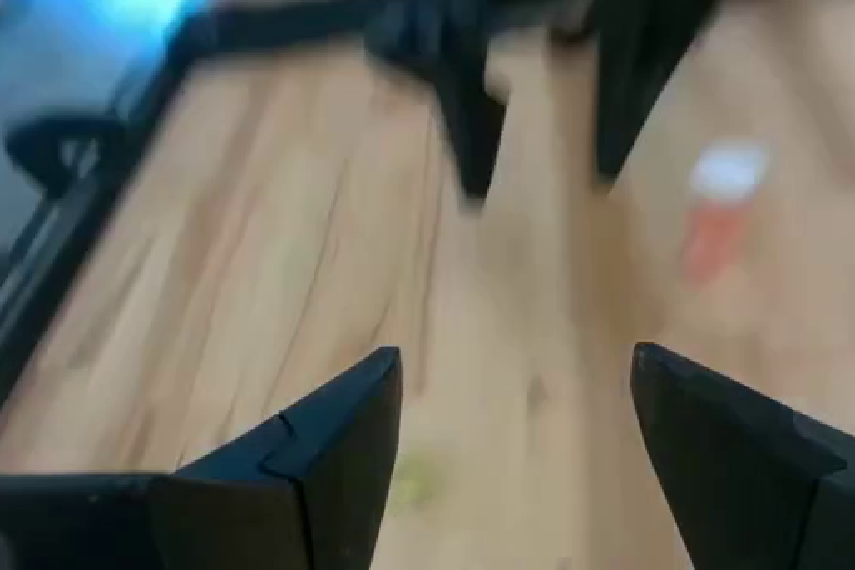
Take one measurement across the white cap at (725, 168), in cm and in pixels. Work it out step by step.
Physical span ≈ 2.6 cm
Endpoints: (699, 160), (760, 180)
Apparent span = √((760 - 699)² + (180 - 160)²) = 64 px
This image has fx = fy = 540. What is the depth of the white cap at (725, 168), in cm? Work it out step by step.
Depth = focal length × physical span / apparent span = 540 × 2.6 / 64 = 21.9 cm
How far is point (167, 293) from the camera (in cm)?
33.2
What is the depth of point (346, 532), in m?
0.074
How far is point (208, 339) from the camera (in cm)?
30.4
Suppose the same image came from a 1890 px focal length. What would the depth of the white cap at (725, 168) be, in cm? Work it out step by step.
Depth = focal length × physical span / apparent span = 1890 × 2.6 / 64 = 76.8 cm
